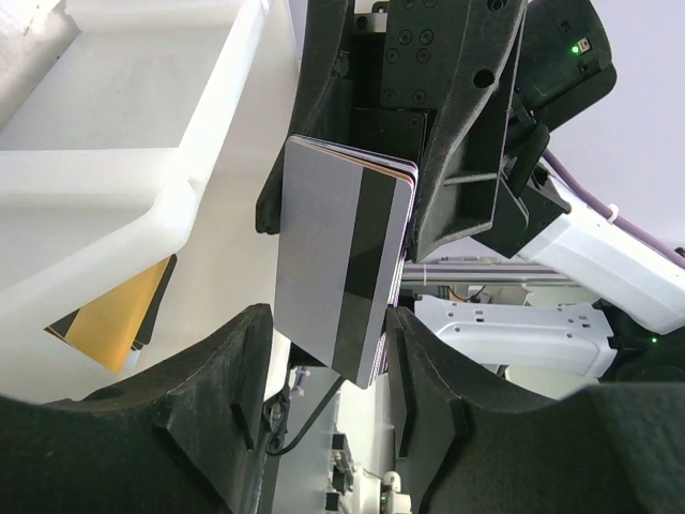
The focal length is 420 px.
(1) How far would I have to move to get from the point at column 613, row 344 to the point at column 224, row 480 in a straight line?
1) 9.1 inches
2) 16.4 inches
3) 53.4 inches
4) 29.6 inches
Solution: 2
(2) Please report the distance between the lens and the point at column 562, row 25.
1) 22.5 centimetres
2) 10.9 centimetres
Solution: 1
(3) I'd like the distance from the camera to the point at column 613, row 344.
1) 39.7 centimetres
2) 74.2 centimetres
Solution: 1
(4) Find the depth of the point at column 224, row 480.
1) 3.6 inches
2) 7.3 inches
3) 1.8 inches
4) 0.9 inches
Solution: 1
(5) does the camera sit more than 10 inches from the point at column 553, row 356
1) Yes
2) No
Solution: 1
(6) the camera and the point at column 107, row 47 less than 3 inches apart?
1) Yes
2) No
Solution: 2
